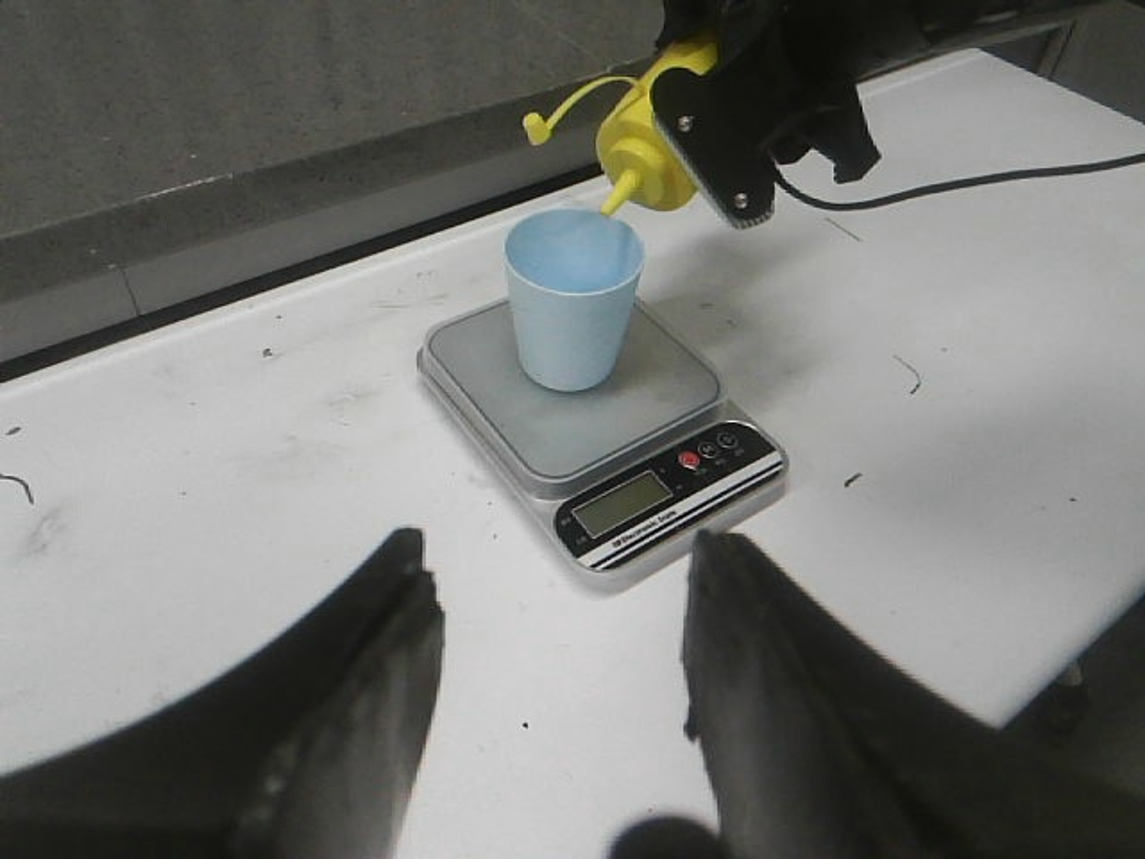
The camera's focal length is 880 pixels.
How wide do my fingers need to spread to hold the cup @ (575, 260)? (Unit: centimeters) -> 6.4cm.
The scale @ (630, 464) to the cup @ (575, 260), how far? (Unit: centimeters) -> 12.0cm.
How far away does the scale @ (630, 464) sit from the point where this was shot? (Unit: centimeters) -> 48.3cm.
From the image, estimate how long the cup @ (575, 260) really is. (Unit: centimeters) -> 10.0cm.
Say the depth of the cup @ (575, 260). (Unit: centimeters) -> 49.8cm.
